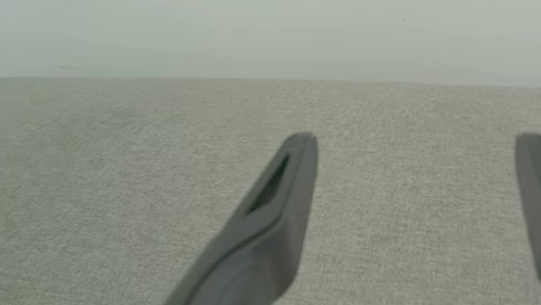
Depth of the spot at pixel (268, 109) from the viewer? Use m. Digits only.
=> 0.501
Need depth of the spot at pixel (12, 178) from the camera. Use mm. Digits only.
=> 474
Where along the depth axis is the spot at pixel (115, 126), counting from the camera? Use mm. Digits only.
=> 518
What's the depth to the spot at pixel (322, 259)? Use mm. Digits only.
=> 319
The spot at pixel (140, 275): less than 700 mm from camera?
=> Yes
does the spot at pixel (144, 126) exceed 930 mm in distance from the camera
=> No
